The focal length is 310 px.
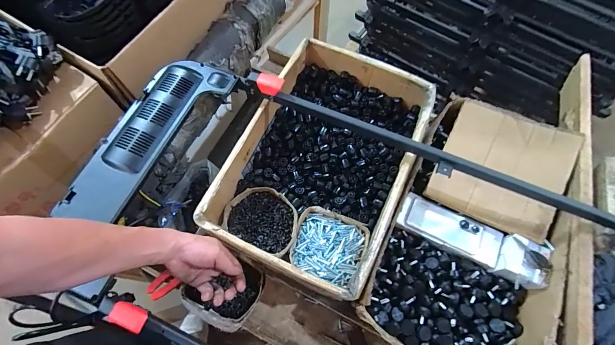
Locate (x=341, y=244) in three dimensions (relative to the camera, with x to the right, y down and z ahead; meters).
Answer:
(0.074, 0.159, 0.695)

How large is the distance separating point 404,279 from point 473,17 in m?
1.023

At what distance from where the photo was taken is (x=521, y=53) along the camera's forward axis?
114.4 cm

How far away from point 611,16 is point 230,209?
1.205 meters

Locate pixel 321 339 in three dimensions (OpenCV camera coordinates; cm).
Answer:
(3.1, 38.7, 72.4)

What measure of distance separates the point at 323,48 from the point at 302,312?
2.103 feet

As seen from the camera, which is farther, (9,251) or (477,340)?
(477,340)

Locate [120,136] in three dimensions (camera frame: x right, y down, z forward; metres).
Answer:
(-0.359, -0.068, 0.603)

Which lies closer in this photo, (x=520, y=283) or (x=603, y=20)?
(x=520, y=283)

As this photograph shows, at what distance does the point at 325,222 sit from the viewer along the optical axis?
71.9 cm

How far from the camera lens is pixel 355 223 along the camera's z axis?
0.703 metres

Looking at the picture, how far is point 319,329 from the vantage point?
73.0cm

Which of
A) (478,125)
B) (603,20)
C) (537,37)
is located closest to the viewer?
(478,125)

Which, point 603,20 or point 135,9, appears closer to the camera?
point 135,9

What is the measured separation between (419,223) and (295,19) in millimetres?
840

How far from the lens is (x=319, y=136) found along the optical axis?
0.781 metres

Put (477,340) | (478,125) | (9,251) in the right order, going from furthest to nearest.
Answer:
1. (478,125)
2. (477,340)
3. (9,251)

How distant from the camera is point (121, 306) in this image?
478 millimetres

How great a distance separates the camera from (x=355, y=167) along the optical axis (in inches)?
30.17

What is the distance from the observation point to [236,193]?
716 millimetres

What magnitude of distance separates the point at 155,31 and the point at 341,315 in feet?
2.498

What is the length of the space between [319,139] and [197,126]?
29.1cm

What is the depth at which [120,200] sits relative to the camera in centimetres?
56.5
